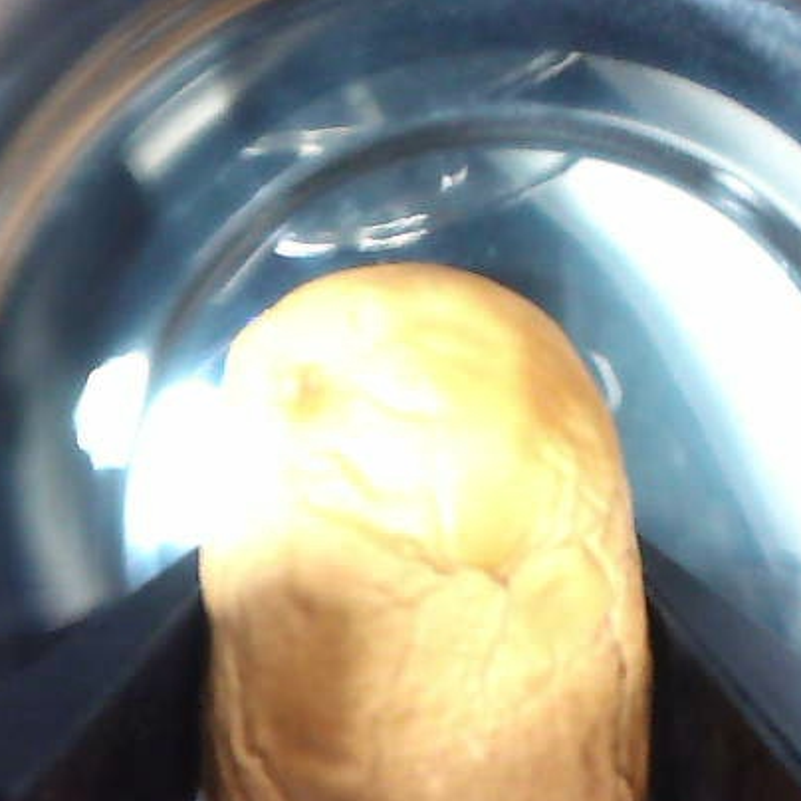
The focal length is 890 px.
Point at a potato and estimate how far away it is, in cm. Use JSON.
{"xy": [425, 562], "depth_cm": 8.6}
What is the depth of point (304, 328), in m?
0.098
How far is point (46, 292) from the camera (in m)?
0.139
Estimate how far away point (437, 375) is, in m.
0.093
